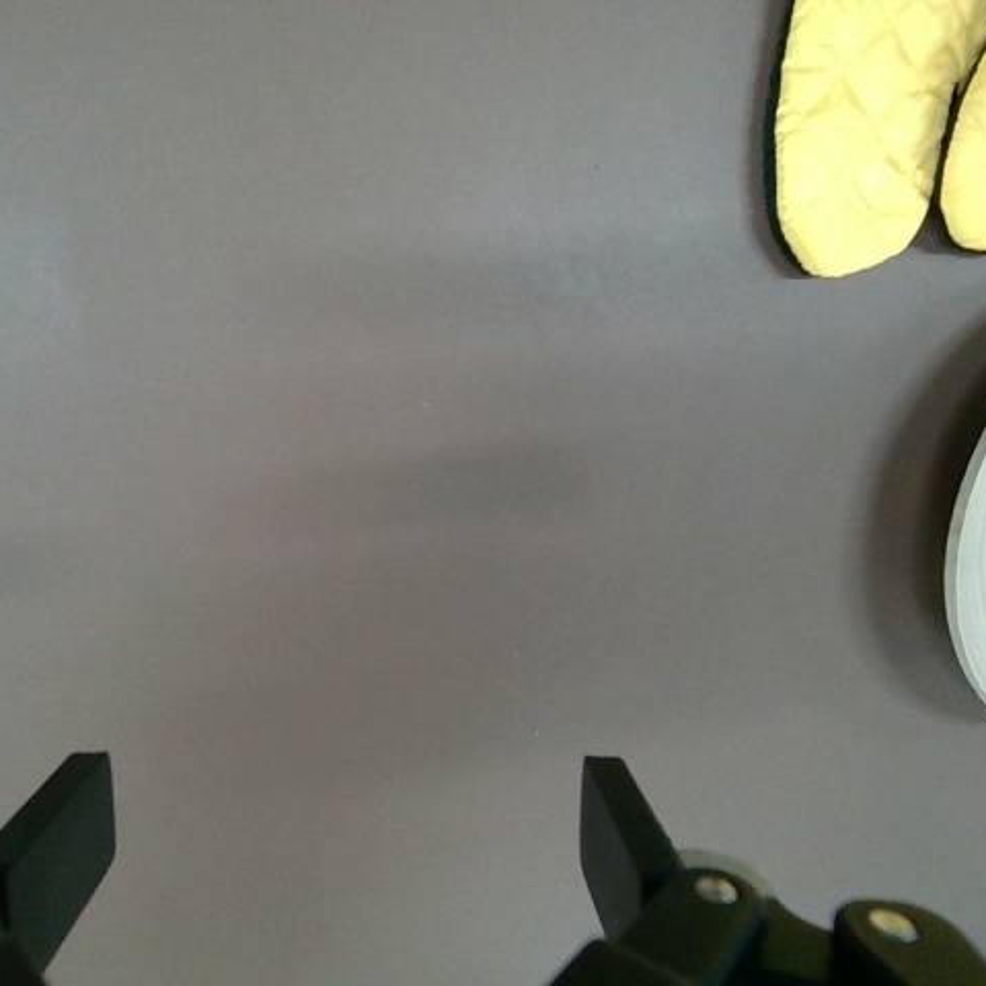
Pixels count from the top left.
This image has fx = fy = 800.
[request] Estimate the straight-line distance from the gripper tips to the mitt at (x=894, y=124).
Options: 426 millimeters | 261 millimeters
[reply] 426 millimeters
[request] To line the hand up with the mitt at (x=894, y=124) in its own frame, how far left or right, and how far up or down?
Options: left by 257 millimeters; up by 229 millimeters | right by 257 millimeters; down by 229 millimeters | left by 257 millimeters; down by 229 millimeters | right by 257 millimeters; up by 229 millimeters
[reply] right by 257 millimeters; up by 229 millimeters
